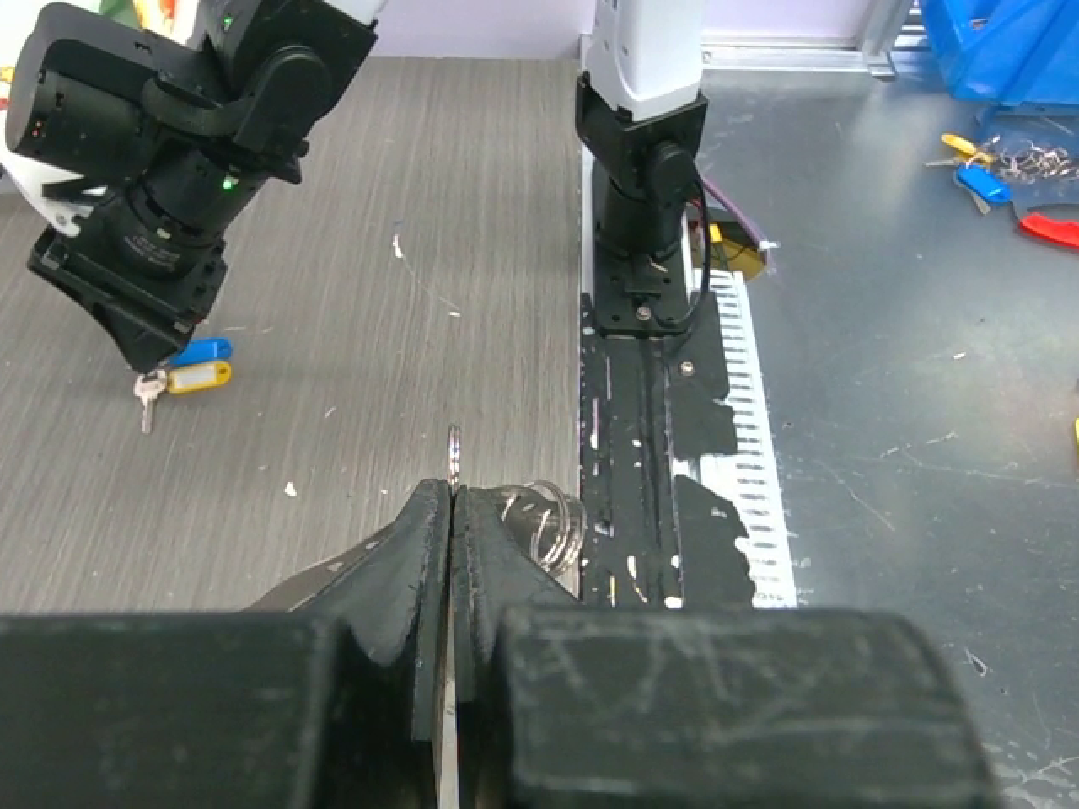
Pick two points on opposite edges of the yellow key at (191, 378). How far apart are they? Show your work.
Real span ≈ 4.4 cm
Edge pixels: (168, 383), (229, 371)
Span in pixels = √((229 - 168)² + (383 - 371)²) = 62 px
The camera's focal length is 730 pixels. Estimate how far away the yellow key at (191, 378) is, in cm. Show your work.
Distance = focal length · real span / span in pixels = 730 · 4.4 / 62 = 51.8 cm
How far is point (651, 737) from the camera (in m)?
0.031
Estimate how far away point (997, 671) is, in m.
0.403
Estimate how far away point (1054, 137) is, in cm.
64.7
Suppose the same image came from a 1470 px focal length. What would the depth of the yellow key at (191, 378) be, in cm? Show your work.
Distance = focal length · real span / span in pixels = 1470 · 4.4 / 62 = 104.3 cm
